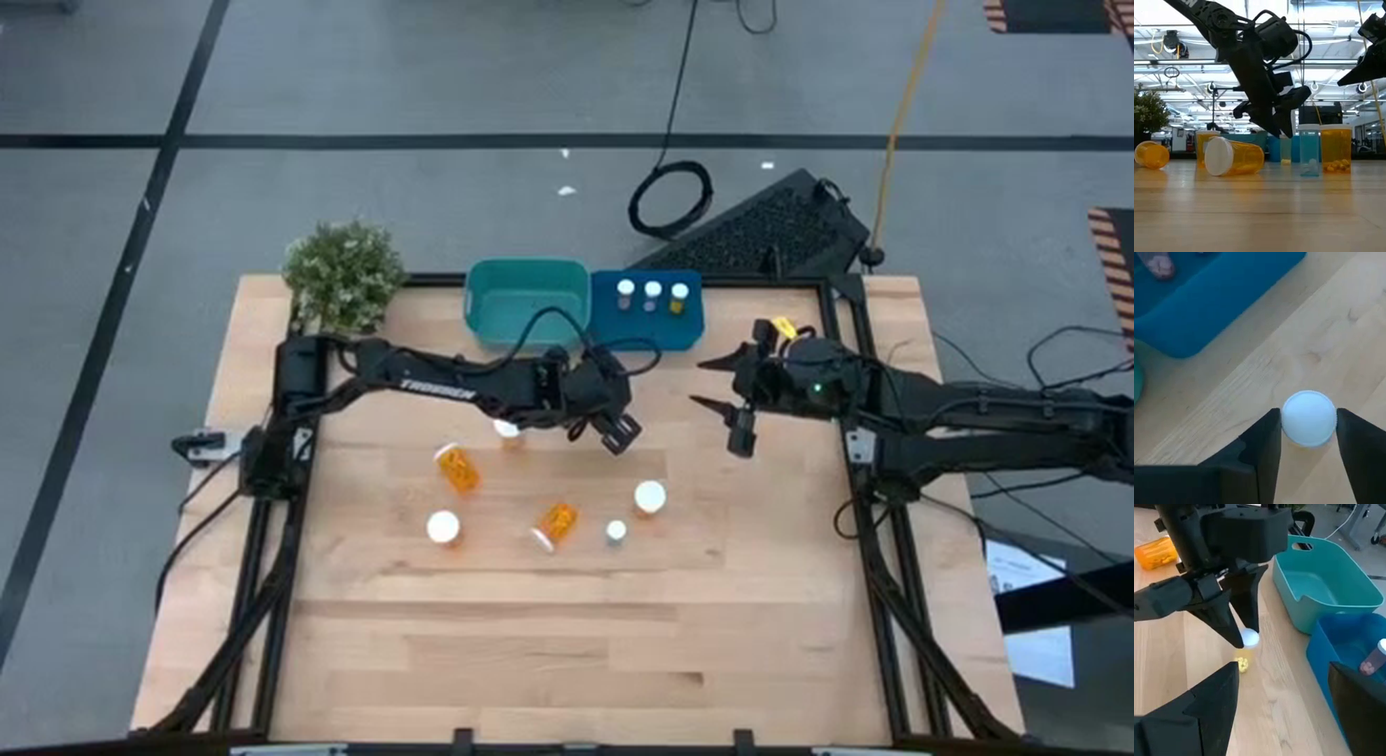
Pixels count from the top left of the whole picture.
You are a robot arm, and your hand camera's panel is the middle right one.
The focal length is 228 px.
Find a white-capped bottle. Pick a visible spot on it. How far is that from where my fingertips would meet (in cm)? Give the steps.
Where the fingertips would meet: pixel (1309, 419), depth: about 11.0 cm
White-capped bottle: pixel (1307, 418), depth: about 10.3 cm
Forward = object depth - fingertip depth = 10.3 - 11.0 = -0.7 cm
Right of the fingertips: about -0.2 cm
Down from the fingertips: about -0.2 cm
Distance = sqrt(forward^2 + right^2 + down^2) = sqrt((-0.7)^2 + (-0.2)^2 + (-0.2)^2) = 0.8 cm
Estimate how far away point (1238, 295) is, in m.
0.175
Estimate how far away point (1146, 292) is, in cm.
20.6
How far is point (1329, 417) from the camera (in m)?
0.103
